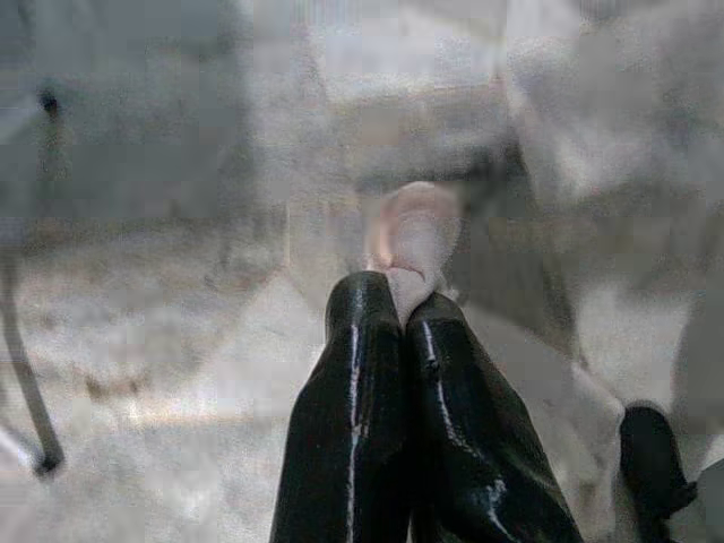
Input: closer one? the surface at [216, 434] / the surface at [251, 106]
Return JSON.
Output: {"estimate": "surface at [216, 434]"}
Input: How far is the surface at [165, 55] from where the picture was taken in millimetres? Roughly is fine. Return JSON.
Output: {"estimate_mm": 834}
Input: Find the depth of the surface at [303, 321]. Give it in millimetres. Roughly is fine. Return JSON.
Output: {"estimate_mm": 682}
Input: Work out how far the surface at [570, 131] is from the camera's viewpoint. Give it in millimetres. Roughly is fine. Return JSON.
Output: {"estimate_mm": 711}
